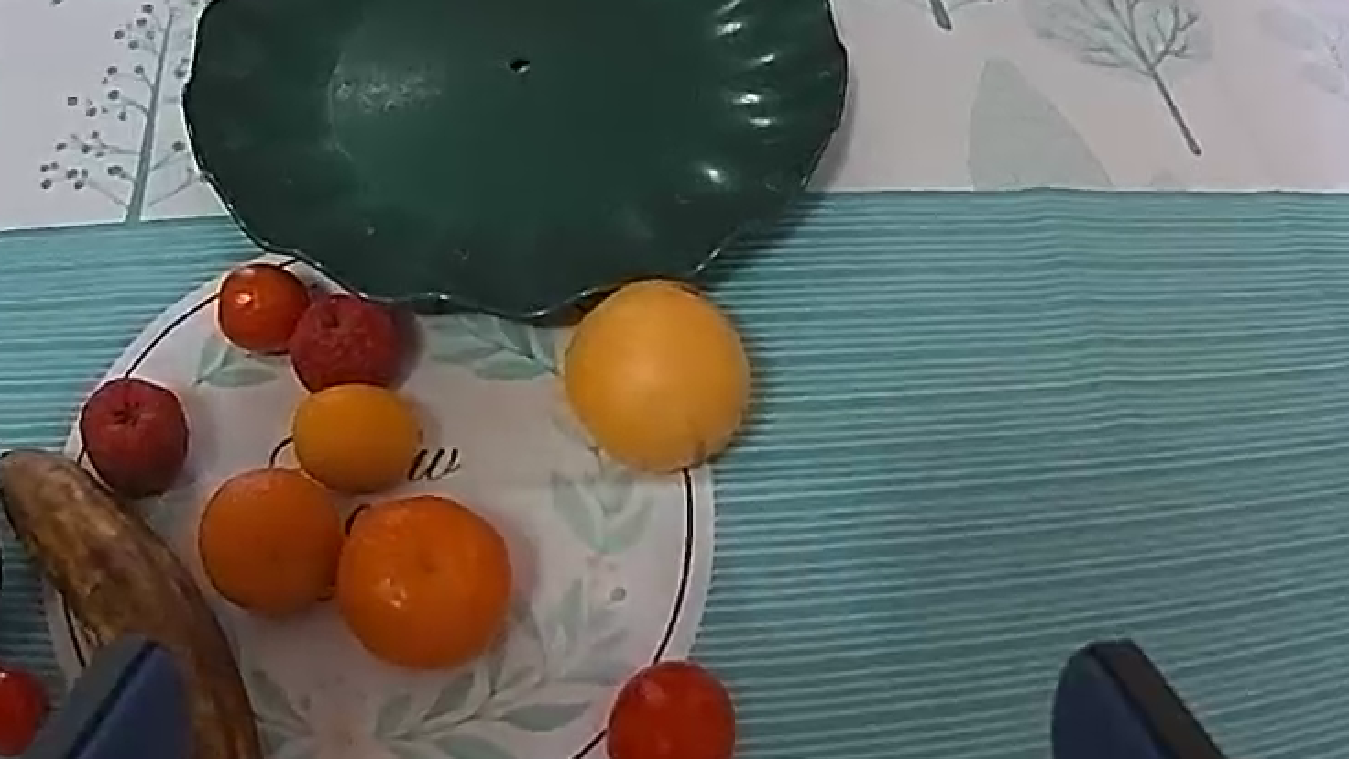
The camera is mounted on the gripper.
Input: In image coordinates, must the empty dark green scalloped plate at (519, 81) move up or down to reach the large yellow-orange citrus?
Output: down
Input: For grasp planning: is the width of the large yellow-orange citrus more than 4 centimetres? (Y/N)
Output: Y
